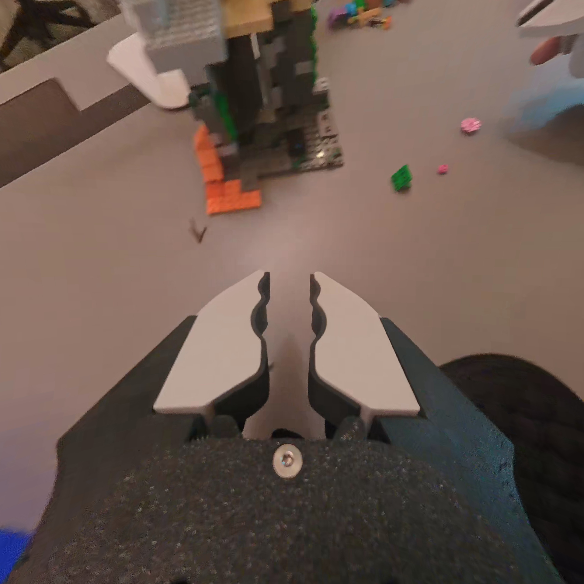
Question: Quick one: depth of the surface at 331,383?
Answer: Around 6.9 centimeters

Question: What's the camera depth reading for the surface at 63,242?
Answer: Around 22.6 centimeters

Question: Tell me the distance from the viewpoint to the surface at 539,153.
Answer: Around 21.4 centimeters

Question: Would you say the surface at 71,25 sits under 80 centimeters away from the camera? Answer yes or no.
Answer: No

